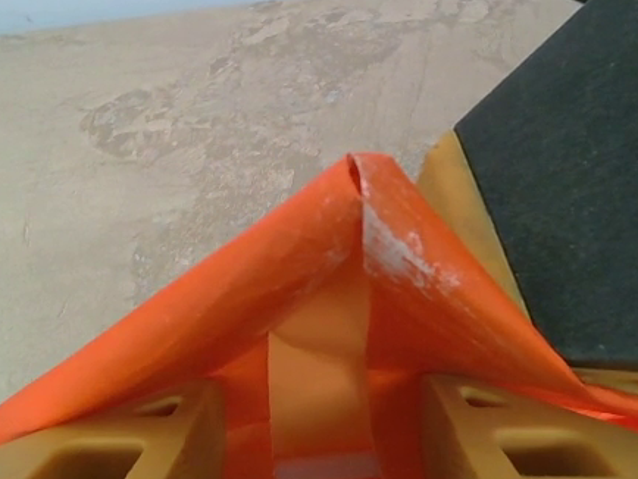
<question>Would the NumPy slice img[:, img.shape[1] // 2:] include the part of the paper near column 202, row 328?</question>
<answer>No</answer>
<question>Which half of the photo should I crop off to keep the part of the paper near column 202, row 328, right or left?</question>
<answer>Right</answer>
